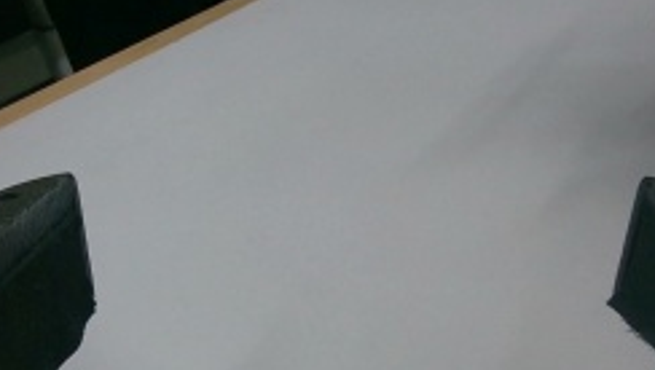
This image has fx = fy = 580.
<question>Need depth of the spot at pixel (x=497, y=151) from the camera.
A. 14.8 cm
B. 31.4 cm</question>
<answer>B. 31.4 cm</answer>
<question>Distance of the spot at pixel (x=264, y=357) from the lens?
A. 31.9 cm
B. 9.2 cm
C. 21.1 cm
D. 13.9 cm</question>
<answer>C. 21.1 cm</answer>
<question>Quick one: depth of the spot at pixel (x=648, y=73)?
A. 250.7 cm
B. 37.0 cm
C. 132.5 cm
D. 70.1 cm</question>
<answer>B. 37.0 cm</answer>
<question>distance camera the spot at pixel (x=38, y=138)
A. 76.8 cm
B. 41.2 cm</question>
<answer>B. 41.2 cm</answer>
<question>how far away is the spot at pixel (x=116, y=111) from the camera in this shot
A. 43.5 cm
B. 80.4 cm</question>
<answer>A. 43.5 cm</answer>
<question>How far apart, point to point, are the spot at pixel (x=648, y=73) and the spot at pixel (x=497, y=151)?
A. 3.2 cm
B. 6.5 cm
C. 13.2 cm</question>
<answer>C. 13.2 cm</answer>
